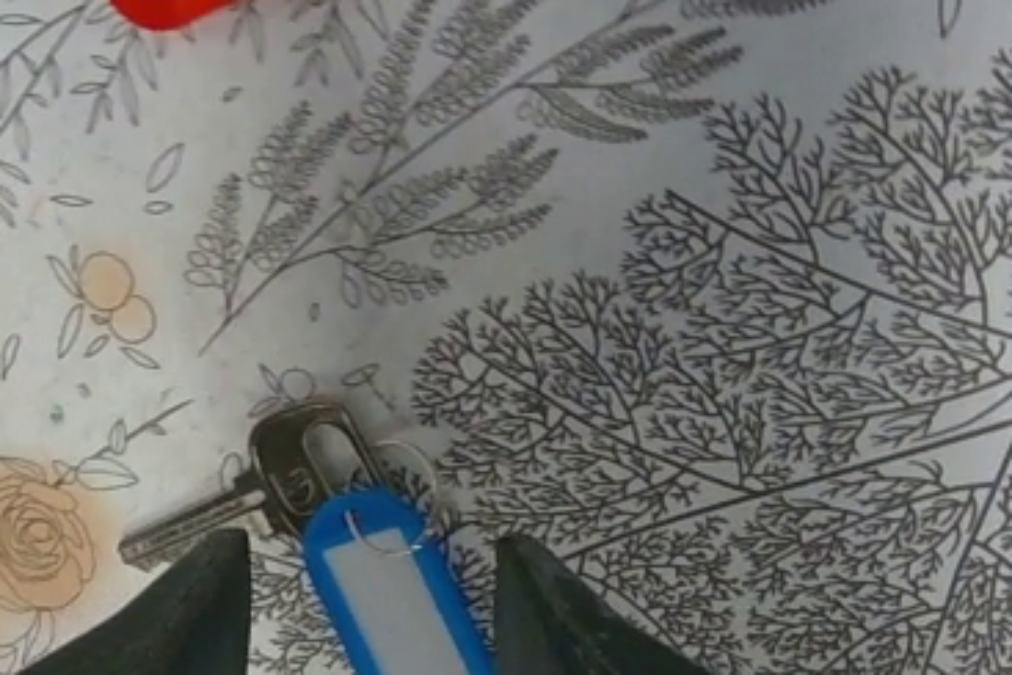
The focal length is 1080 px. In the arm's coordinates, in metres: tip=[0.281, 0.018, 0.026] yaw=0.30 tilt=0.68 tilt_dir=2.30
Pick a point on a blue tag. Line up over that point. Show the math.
Blue tag: pixel (387, 590)
Where the gripper would land: (412, 515)
Error right in the picture ≈ -0.004 m
Error up in the picture ≈ -0.013 m
Picture right, in the arm's axes = (cos(yaw), sin(yaw)) = (cos(0.30), sin(0.30)) = (0.955, 0.296)
Picture up, in the arm's axes = (-sin(yaw), cos(yaw)) = (-0.296, 0.955)
Move = error right · picture right + error up · picture up = -0.004 · (0.955, 0.296) + (-0.013) · (-0.296, 0.955) = (0.000, -0.014) m
New position = tip + move = (0.281, 0.018) + (0.000, -0.014) = (0.281, 0.004) m
Length of the move = √(0.000² + (-0.014)²) = 0.014 m
Lined up before the move (within 0.02 m)? 0.014 < 0.02, so yes
